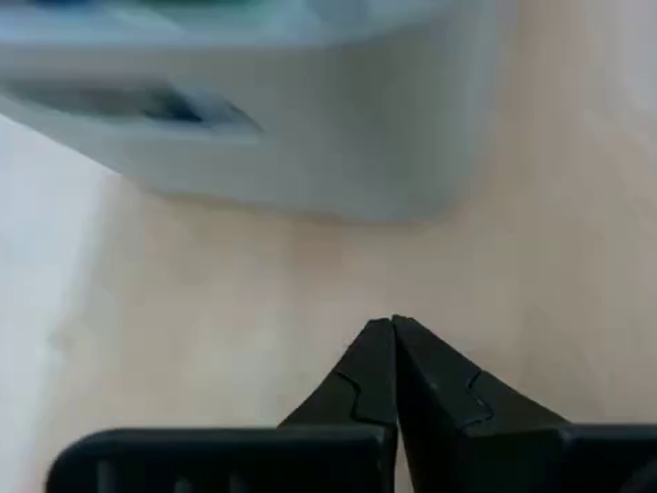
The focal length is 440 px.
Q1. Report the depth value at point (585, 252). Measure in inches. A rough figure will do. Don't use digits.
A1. Four inches.

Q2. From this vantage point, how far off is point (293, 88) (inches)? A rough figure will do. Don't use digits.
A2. Three inches.

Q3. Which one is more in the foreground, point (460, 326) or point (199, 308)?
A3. Point (460, 326).

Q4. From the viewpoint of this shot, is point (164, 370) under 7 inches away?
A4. Yes.

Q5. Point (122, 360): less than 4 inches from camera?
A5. No.

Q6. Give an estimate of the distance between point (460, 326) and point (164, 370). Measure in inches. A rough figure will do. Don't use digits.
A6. Three inches.

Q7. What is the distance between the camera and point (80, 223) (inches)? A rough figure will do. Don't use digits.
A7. Six inches.

